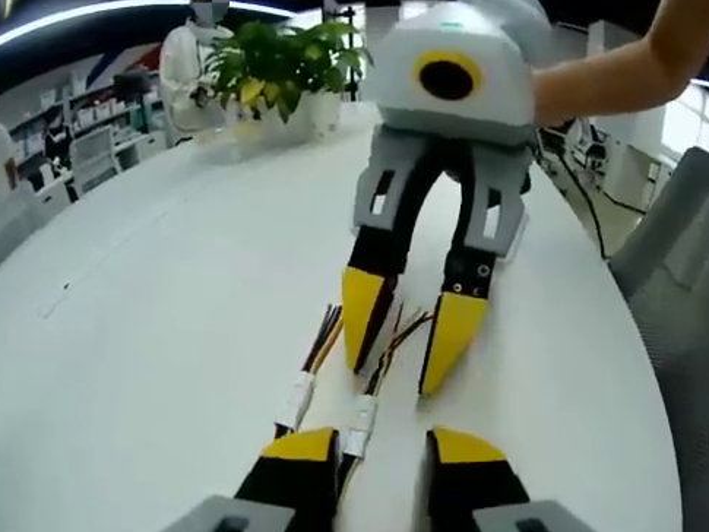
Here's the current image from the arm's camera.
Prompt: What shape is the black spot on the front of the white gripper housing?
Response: Oval

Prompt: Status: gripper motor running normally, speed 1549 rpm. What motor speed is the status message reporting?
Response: 1549 rpm

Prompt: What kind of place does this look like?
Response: An office or lab

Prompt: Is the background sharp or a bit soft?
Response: A bit soft

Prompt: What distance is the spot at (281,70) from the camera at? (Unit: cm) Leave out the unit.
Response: 53.2

